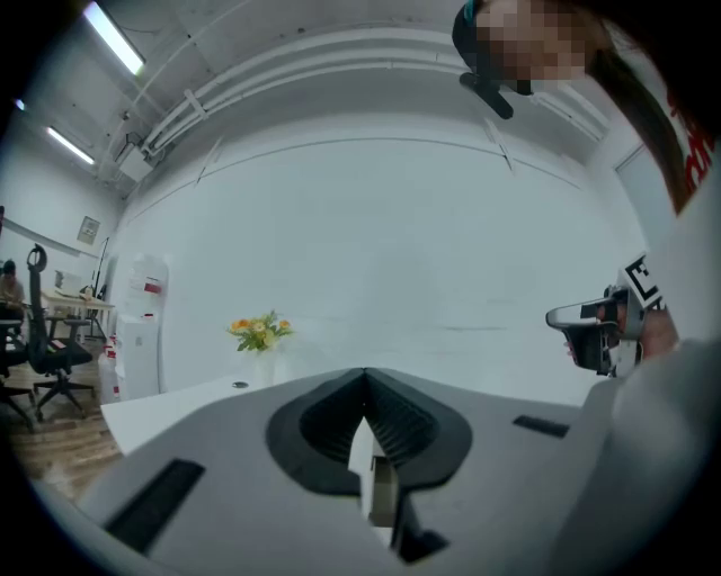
[request] From where the camera is, is the point at x=503, y=258 the more distant one compared to the point at x=372, y=137? (yes/no)
[reply] no
[request] distance camera the point at x=327, y=300
Measure in centimetres. Number only.
[reply] 65.4
[request] From where this photo was taken, how far away is the point at x=513, y=358? Measure in centimetres. Number only.
[reply] 53.3
